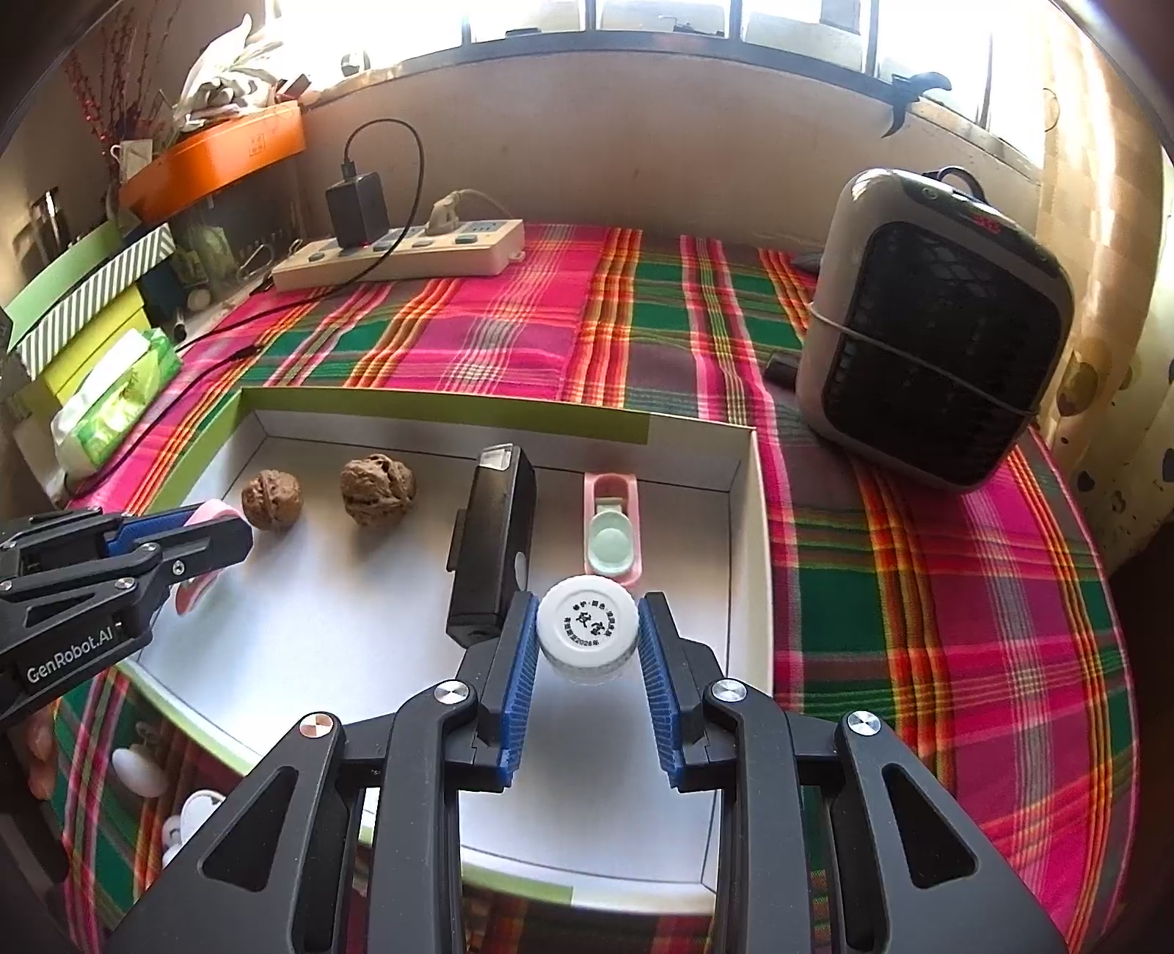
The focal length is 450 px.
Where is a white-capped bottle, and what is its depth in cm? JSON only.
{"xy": [588, 624], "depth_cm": 11.2}
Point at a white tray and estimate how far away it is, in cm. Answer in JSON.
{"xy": [735, 515], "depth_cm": 15.8}
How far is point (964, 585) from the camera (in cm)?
14.3
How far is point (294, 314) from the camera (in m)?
0.31
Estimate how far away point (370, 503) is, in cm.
14.9
